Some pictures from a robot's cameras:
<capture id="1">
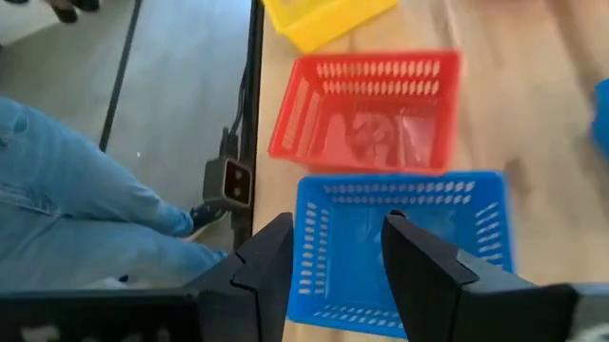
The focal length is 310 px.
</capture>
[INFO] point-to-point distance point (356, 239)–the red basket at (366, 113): 132 millimetres.
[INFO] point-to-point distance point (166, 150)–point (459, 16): 1491 millimetres.
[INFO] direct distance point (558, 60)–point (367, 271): 255 millimetres.
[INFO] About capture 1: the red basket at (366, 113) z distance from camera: 325 millimetres.
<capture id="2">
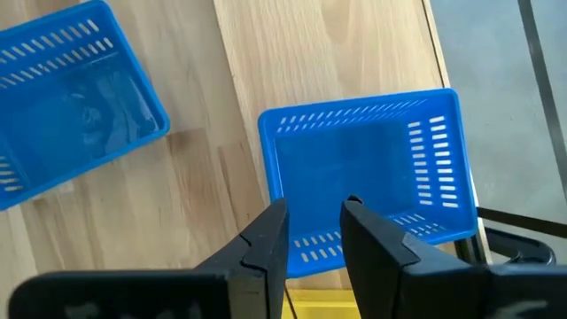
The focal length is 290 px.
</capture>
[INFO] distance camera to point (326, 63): 265 millimetres.
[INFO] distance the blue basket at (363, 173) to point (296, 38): 138 millimetres.
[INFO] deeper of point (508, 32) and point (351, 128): Point (508, 32).
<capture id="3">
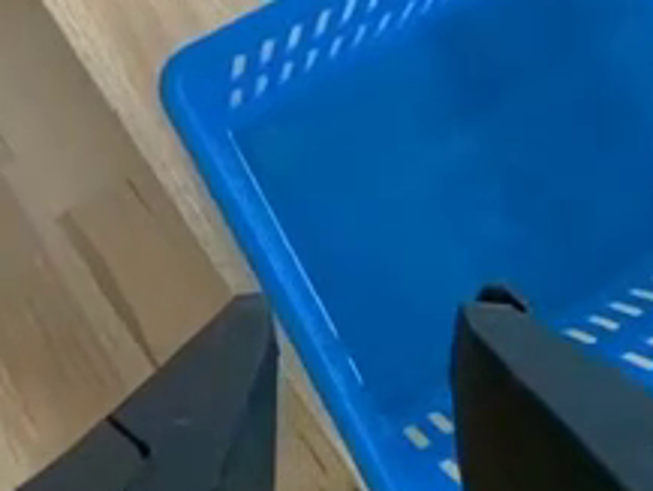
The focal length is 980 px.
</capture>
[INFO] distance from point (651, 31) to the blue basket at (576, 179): 47 millimetres.
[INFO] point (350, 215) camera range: 264 millimetres.
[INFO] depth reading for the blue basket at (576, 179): 275 millimetres.
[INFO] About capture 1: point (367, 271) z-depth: 273 millimetres.
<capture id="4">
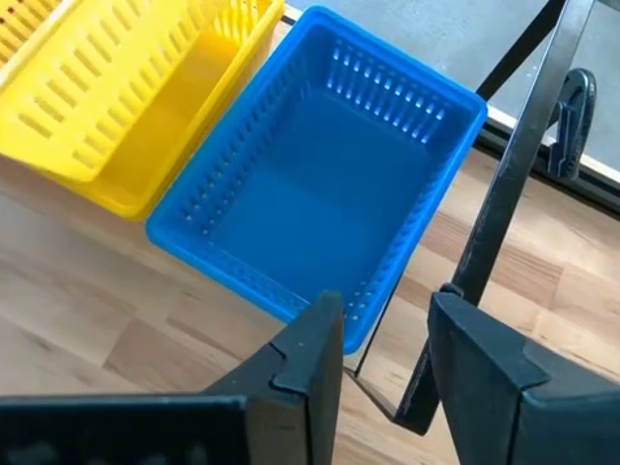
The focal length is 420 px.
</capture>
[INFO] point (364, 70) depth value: 257 millimetres.
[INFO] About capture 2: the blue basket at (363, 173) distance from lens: 267 millimetres.
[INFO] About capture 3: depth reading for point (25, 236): 285 millimetres.
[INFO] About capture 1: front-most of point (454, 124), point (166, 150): Point (454, 124).
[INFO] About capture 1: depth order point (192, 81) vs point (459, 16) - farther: Point (192, 81).
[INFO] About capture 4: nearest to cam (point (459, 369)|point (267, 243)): Point (459, 369).
